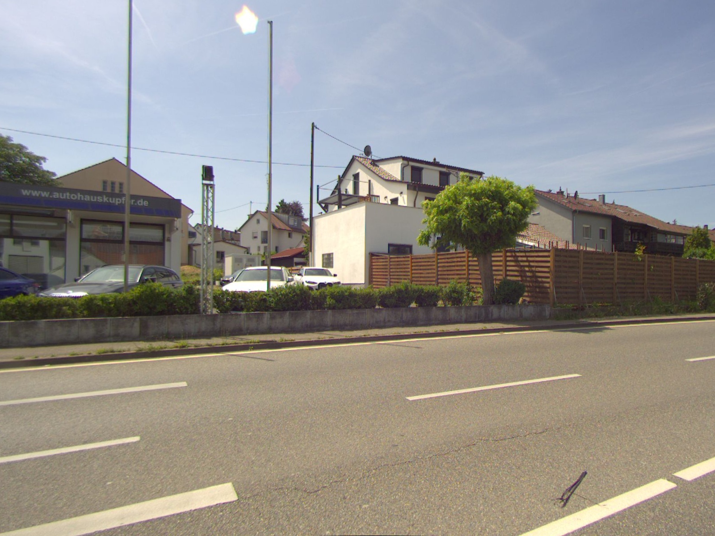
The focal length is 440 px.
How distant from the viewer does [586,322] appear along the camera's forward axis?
12.4 m

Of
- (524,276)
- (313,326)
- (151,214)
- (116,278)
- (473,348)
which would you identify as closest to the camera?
(473,348)

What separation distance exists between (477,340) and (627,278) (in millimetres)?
9816

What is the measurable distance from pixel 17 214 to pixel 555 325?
20474mm

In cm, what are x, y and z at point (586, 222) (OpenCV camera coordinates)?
(2304, -440, 4333)

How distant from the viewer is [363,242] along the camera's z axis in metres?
23.6

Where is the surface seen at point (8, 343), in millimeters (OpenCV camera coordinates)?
(-6068, 1272, 7953)

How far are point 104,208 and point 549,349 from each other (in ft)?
55.3

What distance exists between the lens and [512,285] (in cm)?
1307

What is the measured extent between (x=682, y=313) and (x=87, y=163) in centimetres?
5264

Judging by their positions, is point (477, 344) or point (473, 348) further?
point (477, 344)

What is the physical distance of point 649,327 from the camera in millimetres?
11683

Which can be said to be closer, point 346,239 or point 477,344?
point 477,344

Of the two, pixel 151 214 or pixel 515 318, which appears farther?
pixel 151 214

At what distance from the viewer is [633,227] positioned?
46317 millimetres

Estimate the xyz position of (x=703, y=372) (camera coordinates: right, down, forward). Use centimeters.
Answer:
(530, 154, 649)

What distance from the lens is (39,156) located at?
38.4 m

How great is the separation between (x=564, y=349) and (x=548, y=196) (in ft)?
128

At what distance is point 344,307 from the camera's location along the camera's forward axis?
35.4ft

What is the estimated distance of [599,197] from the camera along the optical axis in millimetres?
49660

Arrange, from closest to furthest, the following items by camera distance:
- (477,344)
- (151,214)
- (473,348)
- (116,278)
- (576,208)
1. (473,348)
2. (477,344)
3. (116,278)
4. (151,214)
5. (576,208)

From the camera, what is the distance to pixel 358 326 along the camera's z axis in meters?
10.6

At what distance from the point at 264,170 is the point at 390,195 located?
19.2 meters
